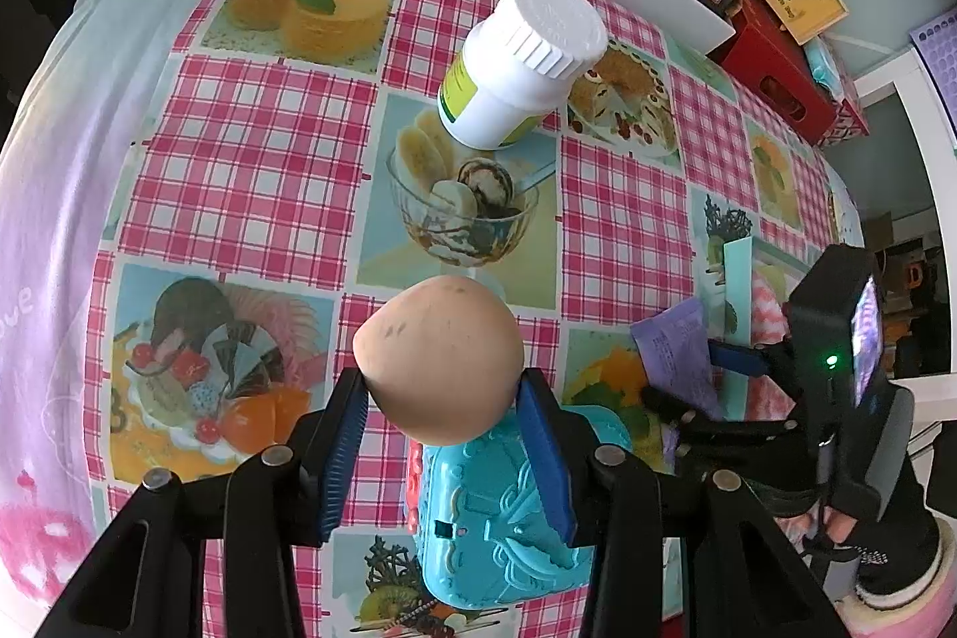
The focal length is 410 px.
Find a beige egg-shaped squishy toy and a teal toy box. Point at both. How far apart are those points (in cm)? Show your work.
Beige egg-shaped squishy toy: pixel (440, 349), depth ≈ 10.3 cm
Teal toy box: pixel (494, 523), depth ≈ 11.6 cm
Offset in the image plane ≈ 6.5 cm
Depth offset = 11.6 − 10.3 = 1.3 cm
Straight-line distance = √(offset in the image plane² + depth offset²) = √(6.5² + 1.3²) = 6.6 cm
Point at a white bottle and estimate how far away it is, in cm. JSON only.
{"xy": [520, 62], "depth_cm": 15.4}
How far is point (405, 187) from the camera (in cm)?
21.7
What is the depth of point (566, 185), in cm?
24.9
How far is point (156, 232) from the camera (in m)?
0.17
